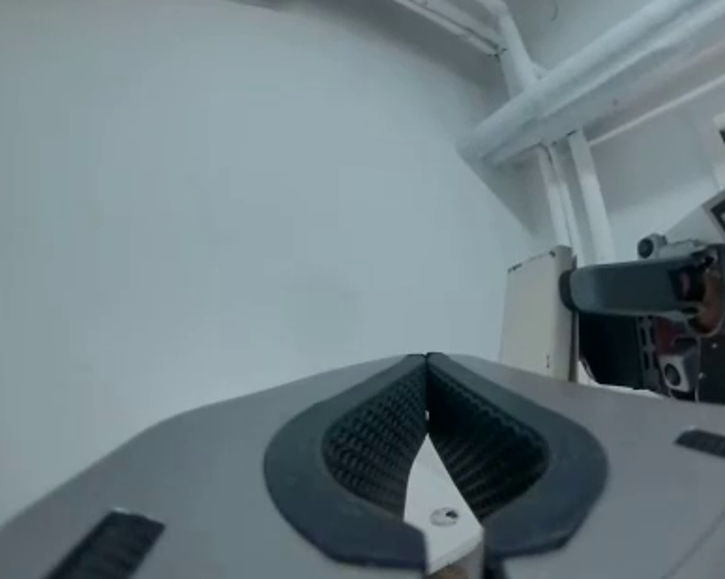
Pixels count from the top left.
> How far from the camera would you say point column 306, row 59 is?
Approximately 100.6 cm.
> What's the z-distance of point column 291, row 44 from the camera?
Roughly 98.1 cm.
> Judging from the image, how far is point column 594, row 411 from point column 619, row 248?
It comes to 145.0 cm.
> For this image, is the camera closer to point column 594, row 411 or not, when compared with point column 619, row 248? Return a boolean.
True
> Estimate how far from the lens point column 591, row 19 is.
Close to 66.8 cm.
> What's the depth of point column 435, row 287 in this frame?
116.3 cm.
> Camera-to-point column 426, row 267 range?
That's 115.7 cm.
